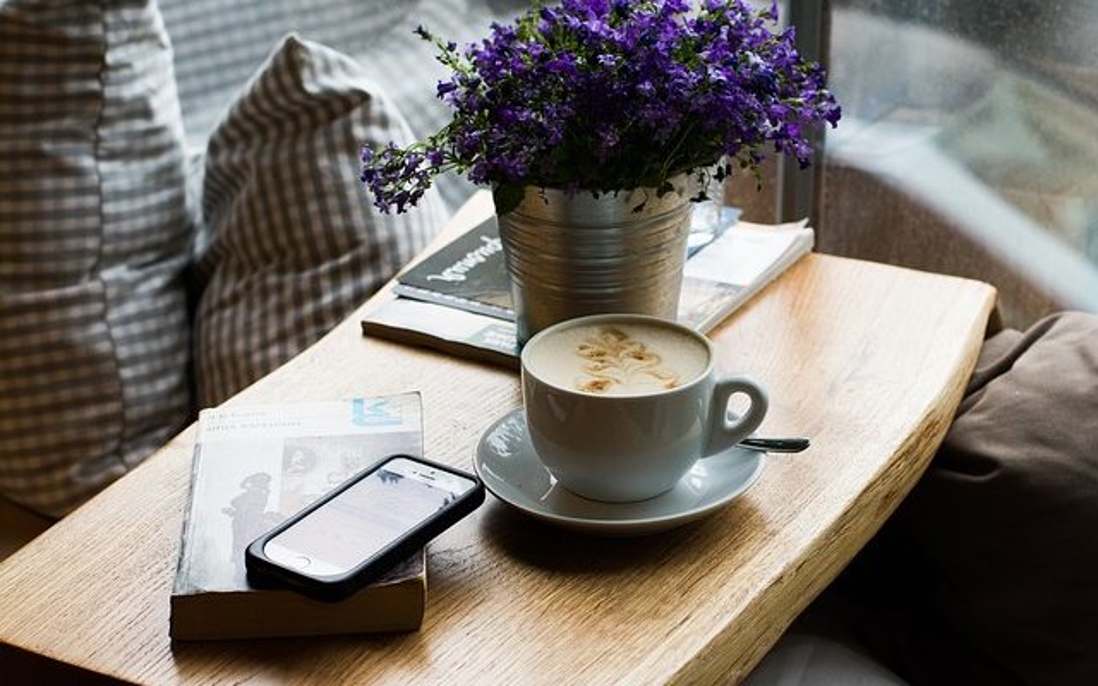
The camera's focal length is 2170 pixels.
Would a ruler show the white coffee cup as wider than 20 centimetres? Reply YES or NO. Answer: NO.
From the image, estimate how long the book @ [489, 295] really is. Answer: Approximately 29.8 centimetres.
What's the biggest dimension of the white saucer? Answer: Approximately 14.4 centimetres.
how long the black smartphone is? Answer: Approximately 12.7 centimetres.
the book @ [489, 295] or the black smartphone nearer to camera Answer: The black smartphone.
